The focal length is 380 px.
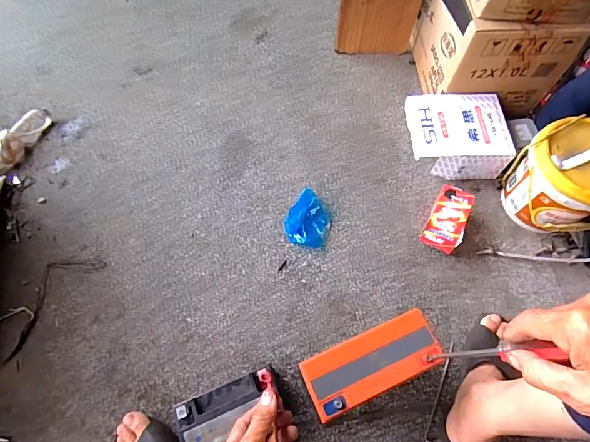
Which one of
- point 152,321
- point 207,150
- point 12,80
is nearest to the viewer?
point 152,321

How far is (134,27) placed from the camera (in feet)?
3.223

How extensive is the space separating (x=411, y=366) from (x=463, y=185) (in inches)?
18.10

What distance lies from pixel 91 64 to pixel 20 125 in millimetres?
223

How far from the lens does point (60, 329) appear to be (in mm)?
652

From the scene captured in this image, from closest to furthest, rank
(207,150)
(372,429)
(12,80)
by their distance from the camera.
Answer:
(372,429), (207,150), (12,80)

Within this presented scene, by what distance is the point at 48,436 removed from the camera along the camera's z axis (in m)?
0.590

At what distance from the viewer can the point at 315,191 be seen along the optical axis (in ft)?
2.557

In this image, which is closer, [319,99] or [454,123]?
[454,123]

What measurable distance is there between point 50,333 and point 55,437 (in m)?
0.161

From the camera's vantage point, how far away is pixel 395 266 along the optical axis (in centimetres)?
71.3

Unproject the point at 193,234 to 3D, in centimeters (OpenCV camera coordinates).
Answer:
(-19.5, 2.6, 73.7)

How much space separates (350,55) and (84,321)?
2.696 ft

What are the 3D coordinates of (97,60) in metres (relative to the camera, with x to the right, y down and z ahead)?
(-0.480, -0.392, 0.938)

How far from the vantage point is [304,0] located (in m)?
1.024

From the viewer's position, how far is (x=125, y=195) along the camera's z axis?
77.1 centimetres

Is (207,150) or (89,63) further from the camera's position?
(89,63)

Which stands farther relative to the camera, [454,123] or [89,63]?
[89,63]

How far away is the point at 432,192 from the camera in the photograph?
30.73 inches

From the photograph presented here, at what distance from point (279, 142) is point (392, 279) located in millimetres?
383

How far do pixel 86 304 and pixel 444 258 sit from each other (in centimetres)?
66.1

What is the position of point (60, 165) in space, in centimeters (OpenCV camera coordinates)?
(-48.6, -11.5, 80.3)

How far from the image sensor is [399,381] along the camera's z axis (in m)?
0.477
